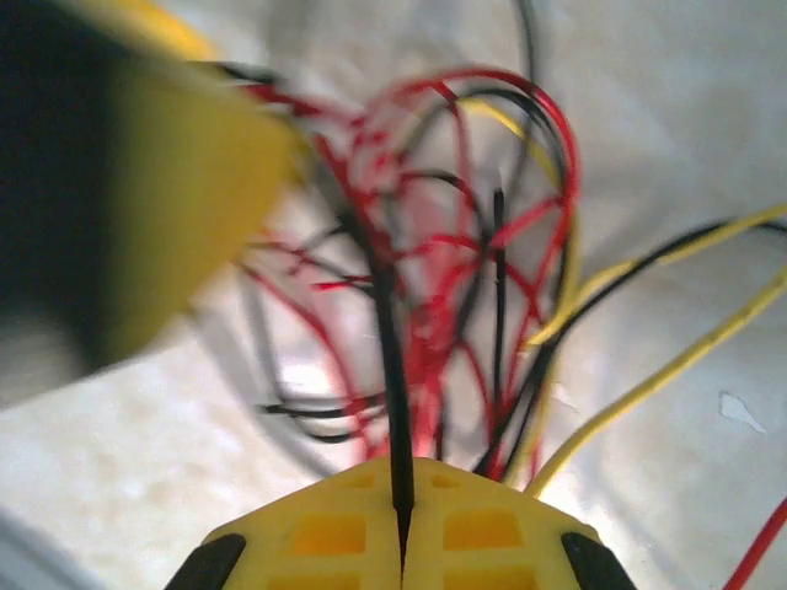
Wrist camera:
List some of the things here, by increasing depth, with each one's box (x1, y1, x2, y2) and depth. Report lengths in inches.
- yellow wire: [503, 213, 580, 487]; 6.3 in
- yellow wire: [459, 98, 560, 186]; 6.4 in

